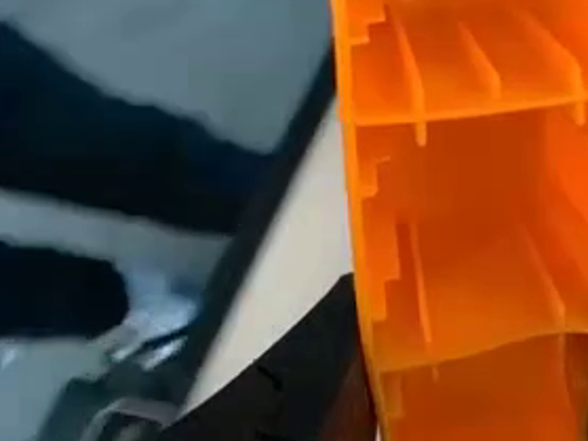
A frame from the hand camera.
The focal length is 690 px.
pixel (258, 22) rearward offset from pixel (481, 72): 147.4 cm
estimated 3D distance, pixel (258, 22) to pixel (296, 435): 156.1 cm
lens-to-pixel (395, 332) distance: 8.3 cm
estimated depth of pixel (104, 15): 176.7 cm
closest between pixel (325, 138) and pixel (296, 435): pixel (296, 435)
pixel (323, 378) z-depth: 7.3 cm
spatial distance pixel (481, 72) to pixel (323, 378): 3.9 cm
